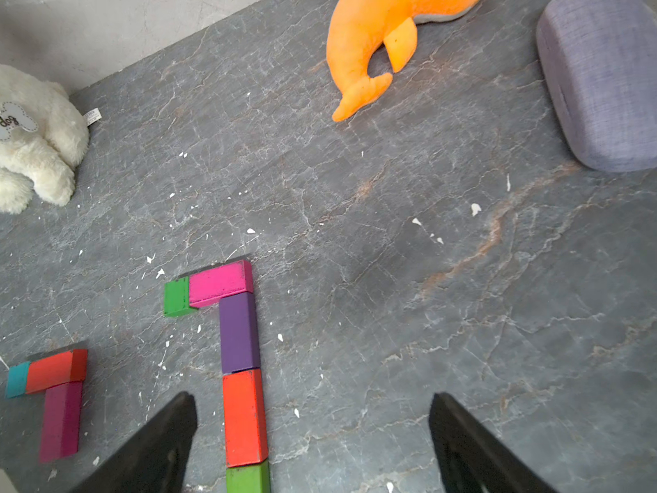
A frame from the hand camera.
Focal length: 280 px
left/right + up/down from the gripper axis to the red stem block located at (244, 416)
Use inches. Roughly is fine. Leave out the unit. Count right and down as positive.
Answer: (-2, 5)
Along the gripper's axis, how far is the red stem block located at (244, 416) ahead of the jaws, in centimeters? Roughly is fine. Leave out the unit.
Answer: 8
